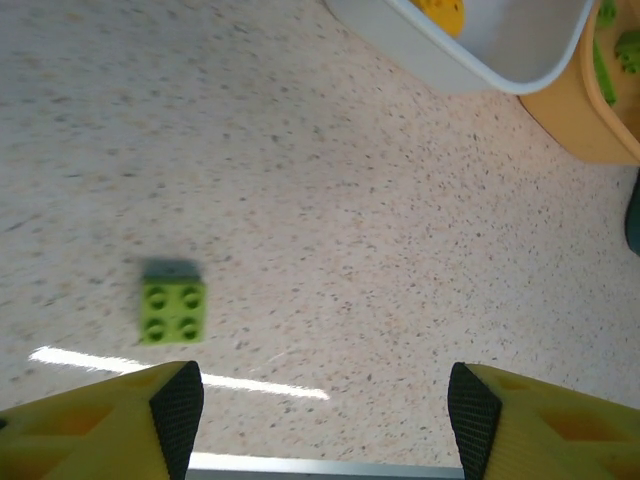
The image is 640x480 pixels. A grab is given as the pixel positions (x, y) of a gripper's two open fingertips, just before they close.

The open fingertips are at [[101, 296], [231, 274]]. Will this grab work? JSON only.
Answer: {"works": true}

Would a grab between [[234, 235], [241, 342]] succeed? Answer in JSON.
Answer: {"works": false, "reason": "misses"}

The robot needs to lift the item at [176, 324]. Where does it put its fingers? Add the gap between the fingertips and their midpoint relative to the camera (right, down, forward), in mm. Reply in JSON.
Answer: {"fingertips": [[116, 308], [222, 305]], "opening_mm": 54, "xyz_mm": [-80, 36, 209]}

